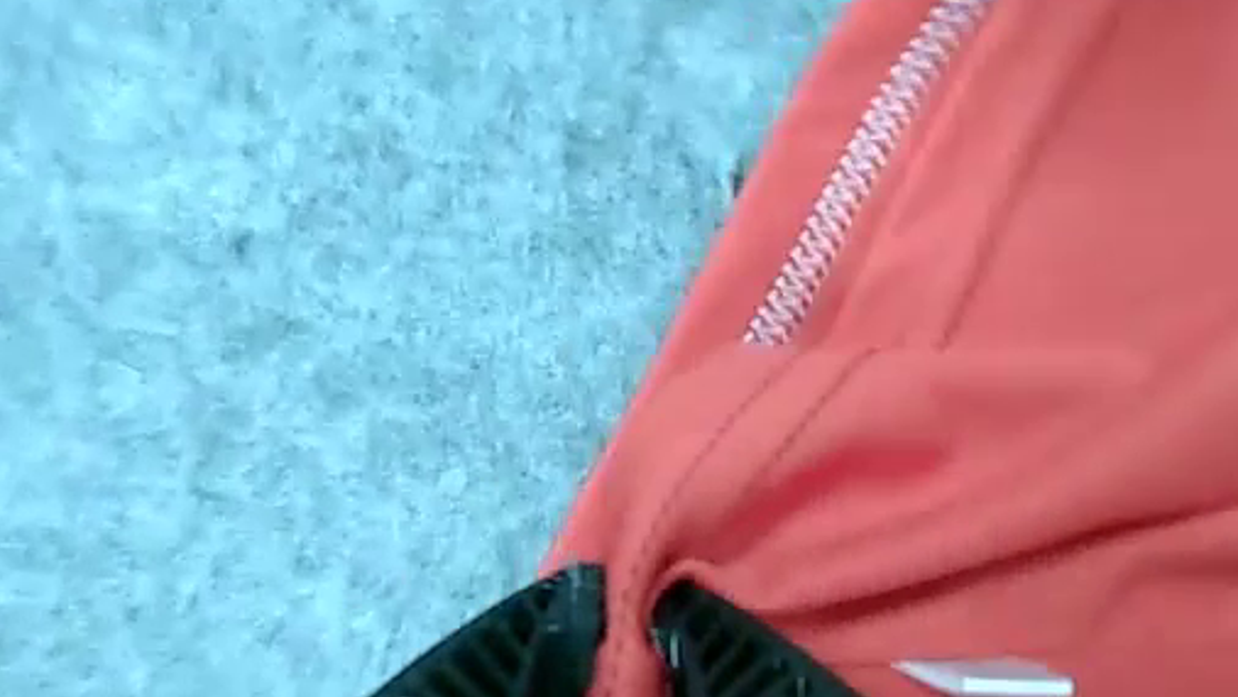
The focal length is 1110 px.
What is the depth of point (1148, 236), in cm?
15.1
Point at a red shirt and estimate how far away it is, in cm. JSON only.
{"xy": [1087, 336], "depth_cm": 14.8}
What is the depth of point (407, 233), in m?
0.166
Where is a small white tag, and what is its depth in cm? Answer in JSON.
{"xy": [989, 685], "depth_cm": 14.3}
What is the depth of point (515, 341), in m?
0.166
